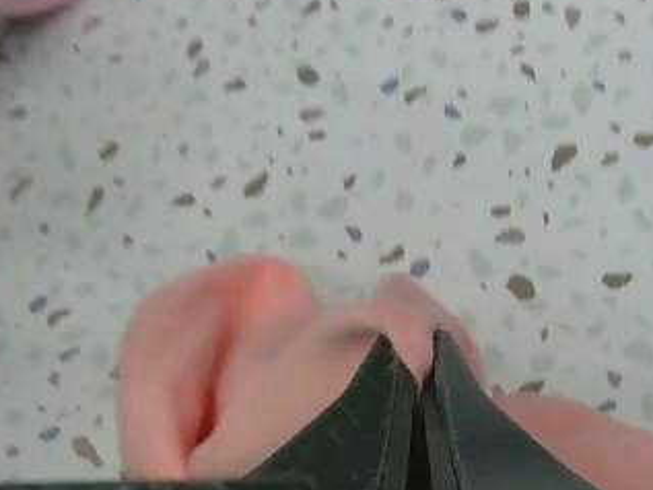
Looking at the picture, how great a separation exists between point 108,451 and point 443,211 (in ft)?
0.928

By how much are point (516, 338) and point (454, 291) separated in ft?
0.177

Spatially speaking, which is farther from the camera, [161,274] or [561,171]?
[161,274]

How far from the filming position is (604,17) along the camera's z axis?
1.951 feet

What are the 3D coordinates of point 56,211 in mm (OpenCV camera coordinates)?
(-213, -27, 677)

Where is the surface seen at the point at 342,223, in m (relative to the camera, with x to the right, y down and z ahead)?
(0.013, -0.016, 0.590)

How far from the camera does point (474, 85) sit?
0.605m

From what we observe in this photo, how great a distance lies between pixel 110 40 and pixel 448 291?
1.309 feet

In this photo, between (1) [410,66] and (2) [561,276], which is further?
(1) [410,66]

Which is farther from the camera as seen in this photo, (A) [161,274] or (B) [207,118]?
(B) [207,118]

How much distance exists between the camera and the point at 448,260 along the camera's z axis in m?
0.551

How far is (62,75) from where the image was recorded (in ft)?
2.433

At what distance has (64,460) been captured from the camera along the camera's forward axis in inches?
22.78

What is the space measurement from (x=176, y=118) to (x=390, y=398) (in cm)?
60.3

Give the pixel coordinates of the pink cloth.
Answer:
(217, 357)

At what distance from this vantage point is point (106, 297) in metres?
0.626

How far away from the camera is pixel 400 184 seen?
1.930ft

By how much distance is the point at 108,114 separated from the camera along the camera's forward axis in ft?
2.310
